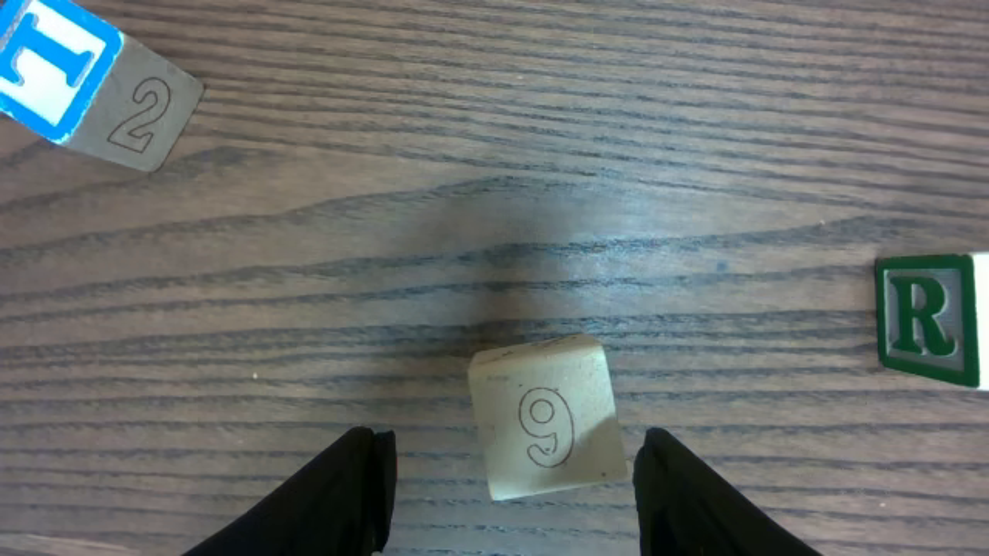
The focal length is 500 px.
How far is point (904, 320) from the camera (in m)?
0.125
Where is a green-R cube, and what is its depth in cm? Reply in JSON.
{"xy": [932, 288], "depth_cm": 11.6}
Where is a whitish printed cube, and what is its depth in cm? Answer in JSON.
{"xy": [541, 383], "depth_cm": 11.1}
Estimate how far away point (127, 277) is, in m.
0.147
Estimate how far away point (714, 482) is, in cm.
7.1
